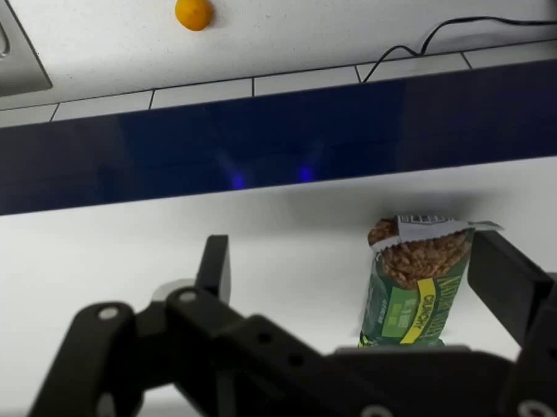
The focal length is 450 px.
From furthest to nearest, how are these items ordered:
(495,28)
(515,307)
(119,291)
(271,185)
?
(495,28), (119,291), (271,185), (515,307)

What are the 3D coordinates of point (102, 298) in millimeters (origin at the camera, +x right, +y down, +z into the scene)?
(-103, 53, 260)

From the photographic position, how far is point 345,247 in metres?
0.233

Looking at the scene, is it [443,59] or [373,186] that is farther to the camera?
[443,59]

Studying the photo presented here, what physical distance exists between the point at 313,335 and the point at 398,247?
0.380 feet

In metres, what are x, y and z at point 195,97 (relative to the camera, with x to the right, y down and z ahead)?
(-0.161, -0.216, 0.856)

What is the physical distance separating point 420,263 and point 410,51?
2.430 ft

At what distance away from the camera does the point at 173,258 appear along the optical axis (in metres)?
0.235

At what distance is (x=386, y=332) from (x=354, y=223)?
8.2 centimetres

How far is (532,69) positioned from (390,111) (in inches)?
3.19

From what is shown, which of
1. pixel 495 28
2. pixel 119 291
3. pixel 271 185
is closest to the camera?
pixel 271 185

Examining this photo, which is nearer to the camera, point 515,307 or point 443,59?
point 515,307

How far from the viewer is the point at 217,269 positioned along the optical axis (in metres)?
0.130

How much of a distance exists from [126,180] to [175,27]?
0.676 metres

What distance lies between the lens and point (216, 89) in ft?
2.844

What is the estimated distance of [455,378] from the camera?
88mm

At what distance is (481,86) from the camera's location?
0.235 m

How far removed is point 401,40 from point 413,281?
2.389 feet

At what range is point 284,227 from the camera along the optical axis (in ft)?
0.724

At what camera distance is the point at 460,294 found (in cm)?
26.9

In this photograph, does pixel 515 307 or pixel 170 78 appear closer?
pixel 515 307

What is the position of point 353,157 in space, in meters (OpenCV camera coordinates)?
(0.035, -0.024, 0.210)

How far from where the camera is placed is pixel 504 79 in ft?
0.776
